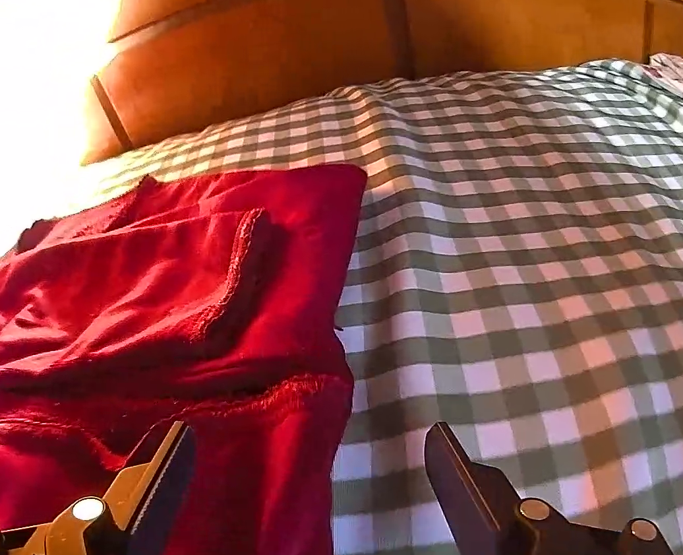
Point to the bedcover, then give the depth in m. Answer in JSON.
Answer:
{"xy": [575, 316], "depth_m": 0.173}

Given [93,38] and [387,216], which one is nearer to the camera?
[387,216]

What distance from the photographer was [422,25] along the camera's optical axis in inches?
16.79

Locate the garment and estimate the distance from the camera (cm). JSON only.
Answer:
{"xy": [153, 349], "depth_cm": 15.6}

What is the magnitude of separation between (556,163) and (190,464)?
30.6 cm

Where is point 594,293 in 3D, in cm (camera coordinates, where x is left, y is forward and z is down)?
(-13.2, 18.2, 0.4)

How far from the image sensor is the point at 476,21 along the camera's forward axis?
42.0 cm

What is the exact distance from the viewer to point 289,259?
0.192 meters

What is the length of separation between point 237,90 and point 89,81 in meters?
0.209

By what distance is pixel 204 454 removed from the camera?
0.122 metres

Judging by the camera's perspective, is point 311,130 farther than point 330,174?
Yes

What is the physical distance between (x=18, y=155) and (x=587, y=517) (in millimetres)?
758

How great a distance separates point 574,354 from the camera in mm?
158

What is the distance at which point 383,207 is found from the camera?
252 mm

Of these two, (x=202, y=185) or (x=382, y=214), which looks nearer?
(x=382, y=214)

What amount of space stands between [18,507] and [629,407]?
10.24 inches

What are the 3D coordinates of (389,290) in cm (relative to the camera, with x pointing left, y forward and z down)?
(-2.4, 19.9, 0.6)

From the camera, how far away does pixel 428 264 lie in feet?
0.682

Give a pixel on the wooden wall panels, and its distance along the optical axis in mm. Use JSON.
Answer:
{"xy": [312, 52], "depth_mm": 446}

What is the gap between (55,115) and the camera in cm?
44.7
